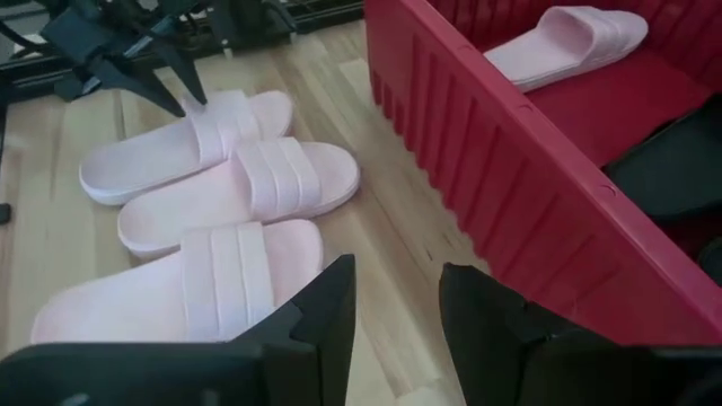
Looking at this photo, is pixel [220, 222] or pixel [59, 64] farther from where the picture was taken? For pixel [220, 222] versus pixel [59, 64], the deeper object is pixel [59, 64].
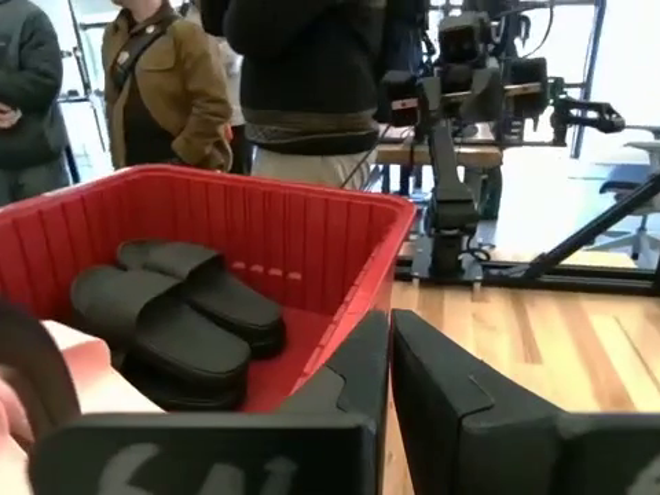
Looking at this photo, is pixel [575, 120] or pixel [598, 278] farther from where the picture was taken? For pixel [575, 120] versus pixel [598, 278], the deeper object is pixel [575, 120].
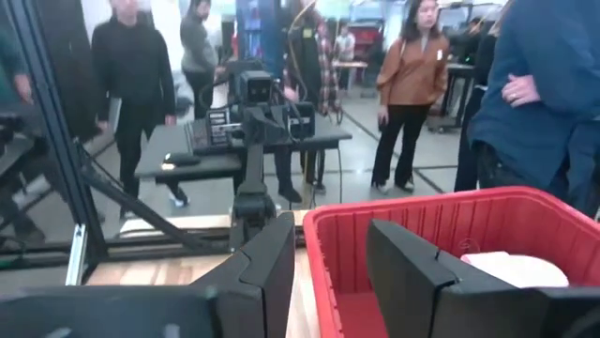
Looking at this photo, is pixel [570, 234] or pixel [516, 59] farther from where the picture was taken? For pixel [570, 234] versus pixel [516, 59], the deeper object is pixel [516, 59].
